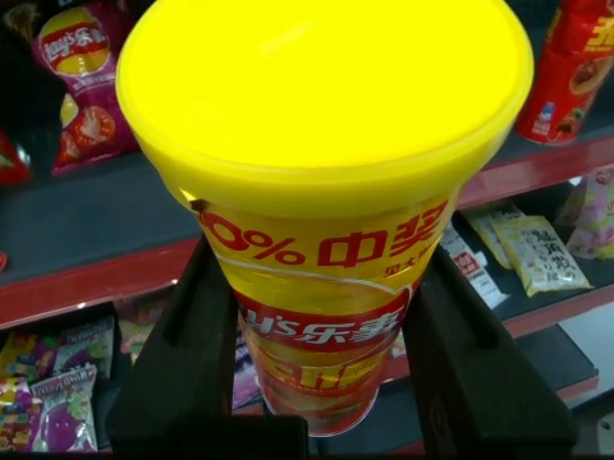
Estimate depth: point <24, 106>. (in inches) Round it. -> 21 inches
Point <134, 270> closer than 30 inches to the lens? Return a boolean. -> True
is the camera less than 20 inches away from point <161, 234>
Return a boolean. -> True
farther from camera: point <114, 339> or point <56, 263>? -> Point <114, 339>
Give me the range from the camera to point <95, 45>. (in inches) Round it. -> 17 inches
